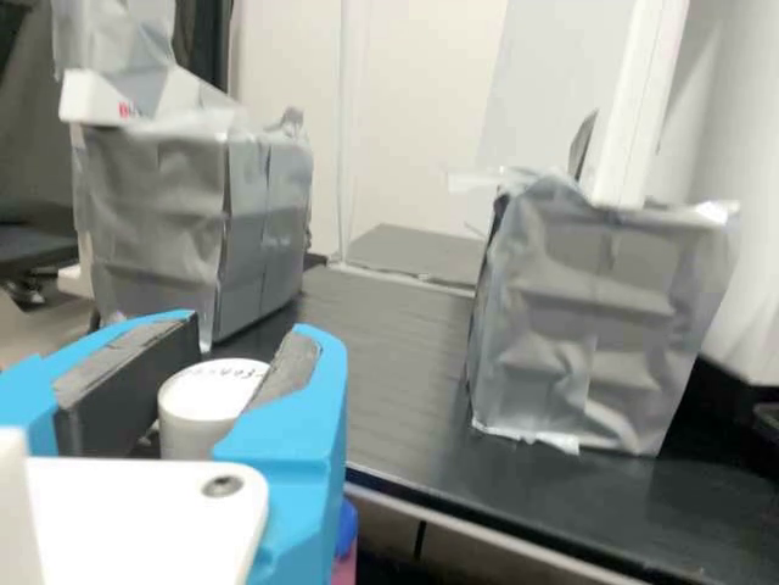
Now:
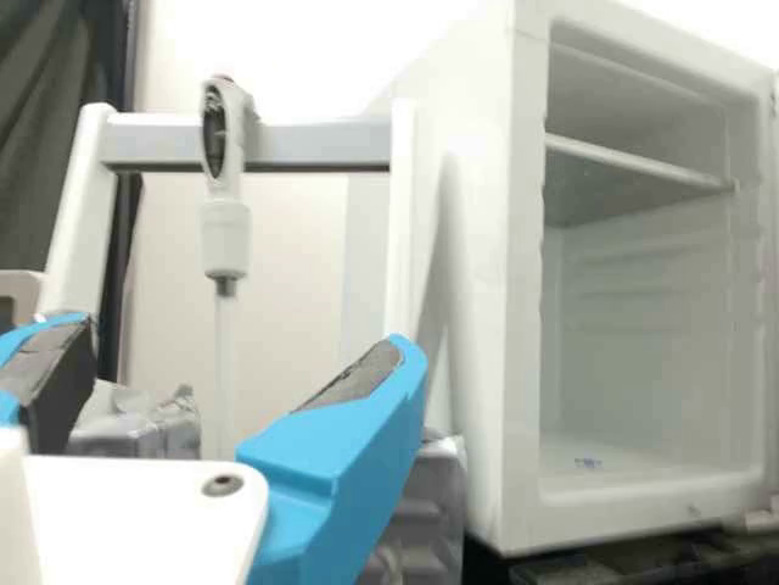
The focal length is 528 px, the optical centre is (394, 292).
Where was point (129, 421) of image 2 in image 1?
[217, 120]
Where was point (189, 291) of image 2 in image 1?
[300, 36]
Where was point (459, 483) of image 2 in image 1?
[722, 275]
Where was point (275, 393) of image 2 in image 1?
[388, 170]
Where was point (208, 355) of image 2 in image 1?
[319, 117]
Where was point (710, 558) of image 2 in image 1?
out of view
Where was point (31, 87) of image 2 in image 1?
out of view
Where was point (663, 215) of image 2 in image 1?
out of view
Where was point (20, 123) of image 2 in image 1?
out of view
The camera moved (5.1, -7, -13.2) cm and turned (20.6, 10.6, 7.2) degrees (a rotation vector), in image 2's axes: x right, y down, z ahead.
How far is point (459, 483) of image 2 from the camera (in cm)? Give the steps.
Same point in image 1: (722, 275)
Lens distortion: small
Without the rotation = (722, 275) rotated by (-20.6, -10.6, -7.2) degrees = (616, 430)
Shift in x = 616 - 459 = 157 px
Pixels from centre = 616 - 394 = 222 px
Depth = (focal length * move right - pixels from centre * move ahead) / shift = (528 * 5.1 - 222 * (-13.2)) / 157 = (2692.8 - (-2930.4)) / 157 = 5623.2 / 157 = 35.8 cm
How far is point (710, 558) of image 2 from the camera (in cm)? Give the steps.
Same point in image 1: out of view, so can't triangulate
Depth by eye ~ 40.8 cm
